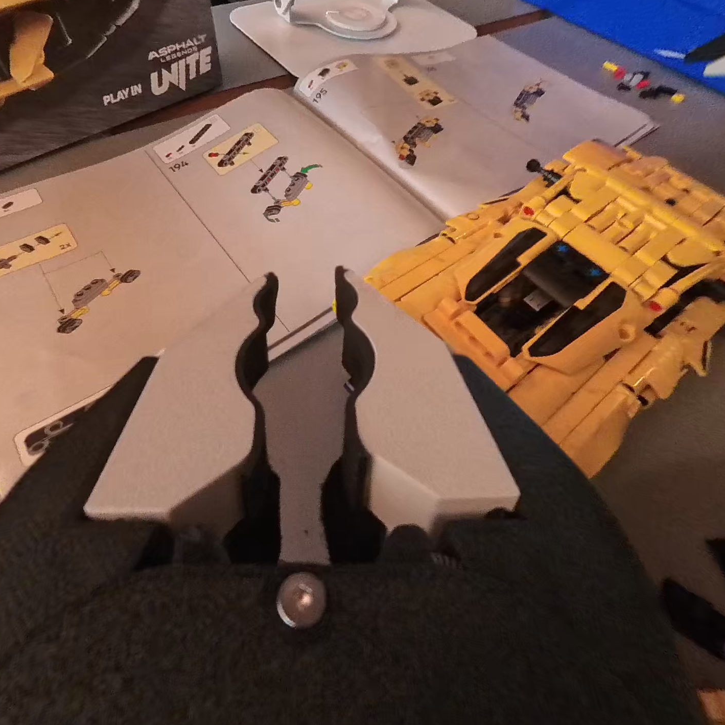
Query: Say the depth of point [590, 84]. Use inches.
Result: 15.5 inches
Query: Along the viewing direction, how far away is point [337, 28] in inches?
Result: 14.5 inches
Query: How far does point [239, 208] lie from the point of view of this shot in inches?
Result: 9.5 inches
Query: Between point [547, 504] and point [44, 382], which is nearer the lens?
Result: point [547, 504]
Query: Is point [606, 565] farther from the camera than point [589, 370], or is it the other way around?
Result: point [589, 370]
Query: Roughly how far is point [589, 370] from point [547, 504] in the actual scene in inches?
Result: 4.8 inches
